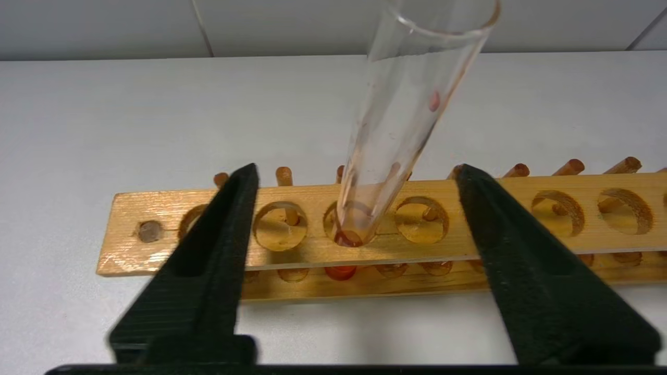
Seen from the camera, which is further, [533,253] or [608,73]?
[608,73]

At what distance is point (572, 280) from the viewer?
0.074m

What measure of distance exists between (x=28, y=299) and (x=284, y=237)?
0.188m

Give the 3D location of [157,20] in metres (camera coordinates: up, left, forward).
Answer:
(0.143, 0.150, 0.289)

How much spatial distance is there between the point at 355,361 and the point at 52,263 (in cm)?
20.6

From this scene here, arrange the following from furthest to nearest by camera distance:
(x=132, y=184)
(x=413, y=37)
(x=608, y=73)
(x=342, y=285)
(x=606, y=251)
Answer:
(x=608, y=73) → (x=132, y=184) → (x=342, y=285) → (x=606, y=251) → (x=413, y=37)

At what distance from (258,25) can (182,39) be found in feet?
0.240

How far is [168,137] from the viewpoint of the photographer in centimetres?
27.0

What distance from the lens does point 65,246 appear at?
226 millimetres

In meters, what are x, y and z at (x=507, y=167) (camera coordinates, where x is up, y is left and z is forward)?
(0.013, -0.136, 0.258)

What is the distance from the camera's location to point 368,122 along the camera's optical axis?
0.235ft

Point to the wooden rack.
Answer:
(375, 229)

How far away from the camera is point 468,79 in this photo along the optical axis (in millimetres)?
303

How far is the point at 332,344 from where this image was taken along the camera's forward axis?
19.7 cm

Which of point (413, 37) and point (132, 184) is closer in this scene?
point (413, 37)

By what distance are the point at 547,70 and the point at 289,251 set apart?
310 mm

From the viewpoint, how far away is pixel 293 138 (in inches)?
10.62

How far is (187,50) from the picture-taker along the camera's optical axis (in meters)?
0.317
